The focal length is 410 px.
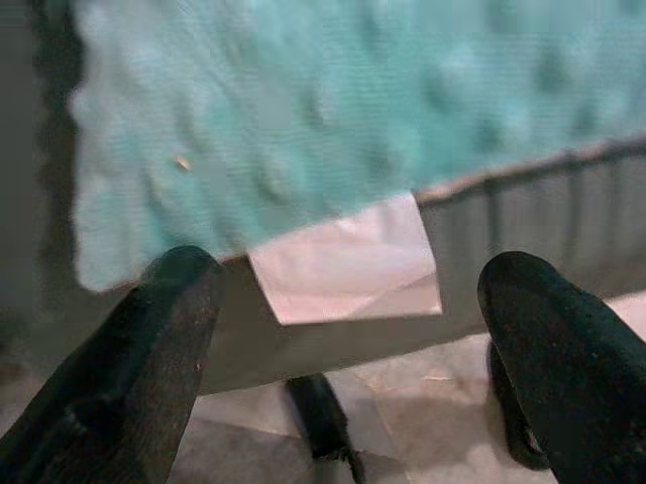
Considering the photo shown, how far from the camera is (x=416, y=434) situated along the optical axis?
60.0 cm

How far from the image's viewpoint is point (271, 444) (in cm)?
60.0

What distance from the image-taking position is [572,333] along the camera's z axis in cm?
6.9

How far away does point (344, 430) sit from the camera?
0.62 metres

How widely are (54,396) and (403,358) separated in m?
0.58

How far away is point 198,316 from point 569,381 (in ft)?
0.23

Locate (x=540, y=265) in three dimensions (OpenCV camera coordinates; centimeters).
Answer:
(4.6, 0.5, 8.8)

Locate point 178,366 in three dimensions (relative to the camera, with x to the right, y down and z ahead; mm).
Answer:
(-27, 22, 73)

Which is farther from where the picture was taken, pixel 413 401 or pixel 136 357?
pixel 413 401

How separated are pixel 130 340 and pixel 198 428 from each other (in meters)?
0.62

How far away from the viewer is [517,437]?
0.57m

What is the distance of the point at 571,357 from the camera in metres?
0.07

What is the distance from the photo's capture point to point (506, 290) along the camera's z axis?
9.1cm

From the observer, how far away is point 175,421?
0.241 ft

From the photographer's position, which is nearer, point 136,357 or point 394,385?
point 136,357

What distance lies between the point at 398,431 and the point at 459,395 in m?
0.10
